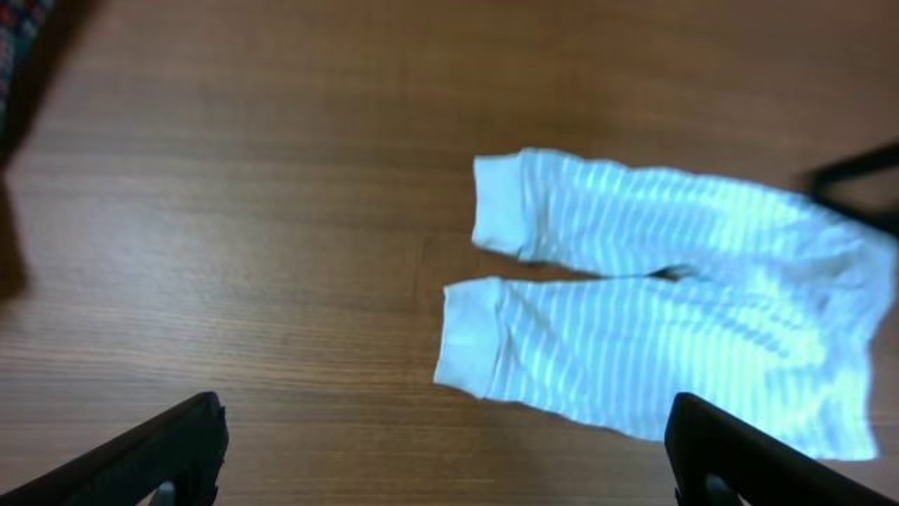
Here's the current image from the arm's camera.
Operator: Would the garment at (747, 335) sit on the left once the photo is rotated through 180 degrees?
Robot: Yes.
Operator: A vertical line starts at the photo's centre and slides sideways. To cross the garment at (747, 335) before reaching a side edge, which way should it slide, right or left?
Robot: Right.
